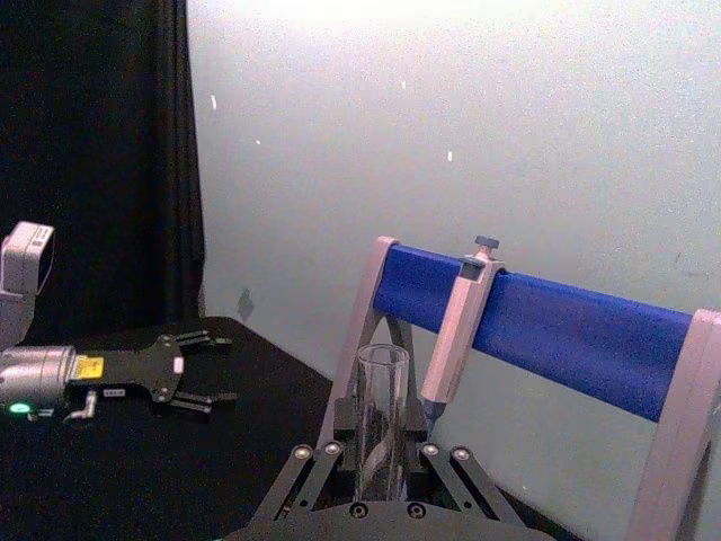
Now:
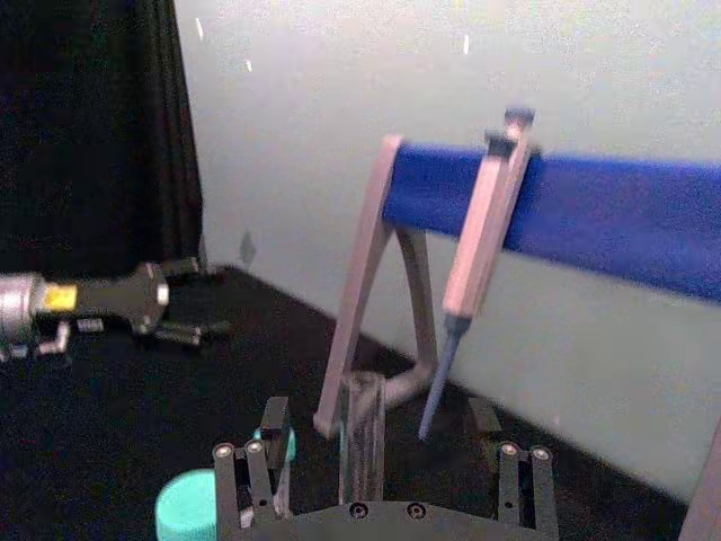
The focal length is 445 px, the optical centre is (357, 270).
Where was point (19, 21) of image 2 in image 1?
[53, 93]
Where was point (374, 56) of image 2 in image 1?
[371, 152]
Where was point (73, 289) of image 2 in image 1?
[101, 360]
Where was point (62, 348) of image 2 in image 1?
[90, 414]
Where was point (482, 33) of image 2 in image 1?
[463, 149]
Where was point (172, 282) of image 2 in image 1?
[185, 351]
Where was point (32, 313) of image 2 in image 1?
[65, 382]
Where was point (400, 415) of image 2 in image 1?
hidden
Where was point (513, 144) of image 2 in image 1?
[481, 267]
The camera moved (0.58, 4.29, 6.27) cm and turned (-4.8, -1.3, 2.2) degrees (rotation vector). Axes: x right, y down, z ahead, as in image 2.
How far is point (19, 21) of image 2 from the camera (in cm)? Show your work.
Same point in image 1: (53, 93)
Lens distortion: small
Corrected for the turn = (53, 93) rotated by (4.8, 1.3, -2.2) degrees = (49, 64)
Disparity in y = 64 - 21 = 43 px
Pixels from centre = 64 - 270 = -206 px
Depth = (focal length × move down - pixels from centre × move ahead) / disparity = (445 × 4.29 - (-206) × 6.27) / 43 = (1909.05 - (-1291.62)) / 43 = 3200.67 / 43 = 74.4 cm
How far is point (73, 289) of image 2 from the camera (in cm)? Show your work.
Same point in image 1: (101, 360)
Lens distortion: small
Corrected for the turn = (101, 360) rotated by (4.8, 1.3, -2.2) degrees = (121, 330)
Disparity in x = 121 - 73 = 48 px
Pixels from centre = 121 - 357 = -236 px
Depth = (focal length × move right - pixels from centre × move ahead) / disparity = (445 × 0.58 - (-236) × 6.27) / 48 = (258.1 - (-1479.72)) / 48 = 1737.82 / 48 = 36.2 cm
